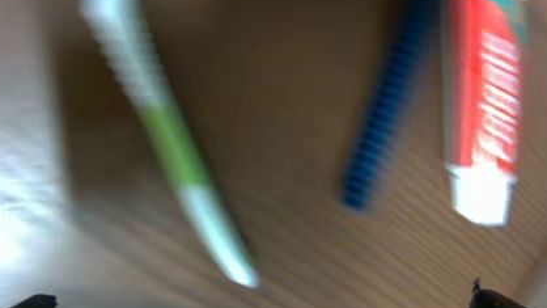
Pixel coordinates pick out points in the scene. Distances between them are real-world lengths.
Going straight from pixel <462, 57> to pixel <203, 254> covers 13.3 cm.
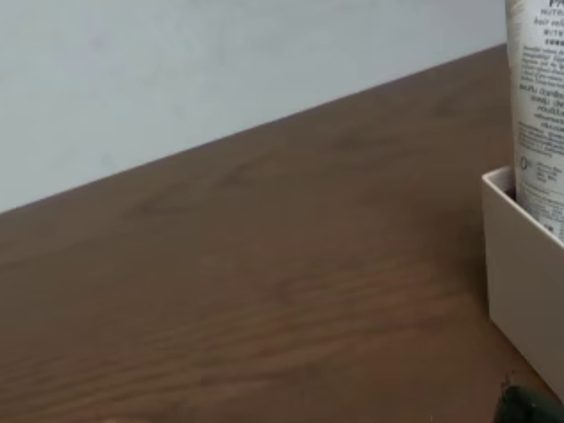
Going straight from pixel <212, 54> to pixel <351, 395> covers 39.4 cm.
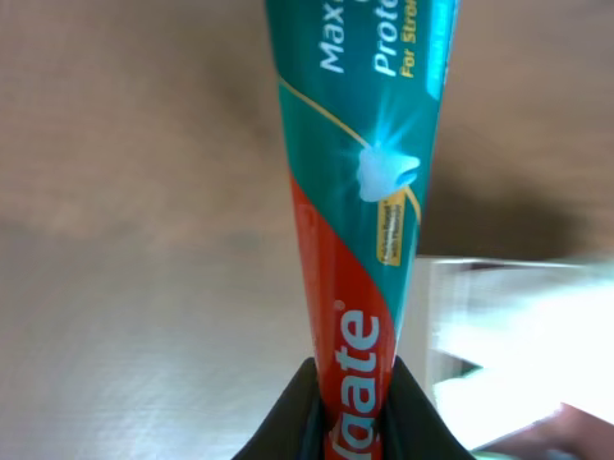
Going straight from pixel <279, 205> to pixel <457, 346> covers 18.1 cm.
